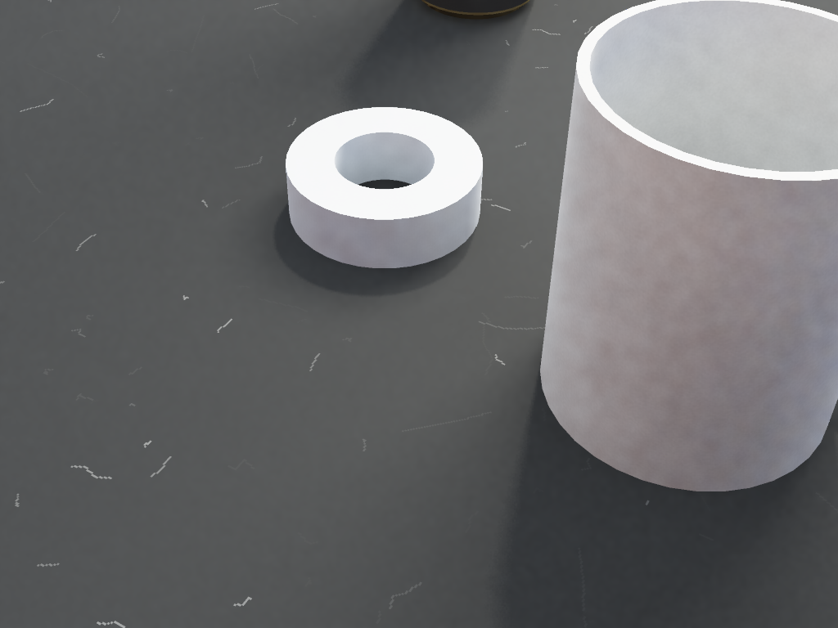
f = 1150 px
I want the depth gap: how far behind point (x=817, y=163) is point (x=4, y=120)?
A. 7.2 cm
B. 4.5 cm
C. 2.8 cm
D. 11.5 cm
D.

I want the depth gap: how far behind point (x=697, y=241) is point (x=795, y=82)?
A. 2.7 cm
B. 9.5 cm
C. 17.9 cm
D. 5.0 cm
D.

point (x=671, y=236) or point (x=384, y=442) nearer to camera
A. point (x=671, y=236)
B. point (x=384, y=442)
A.

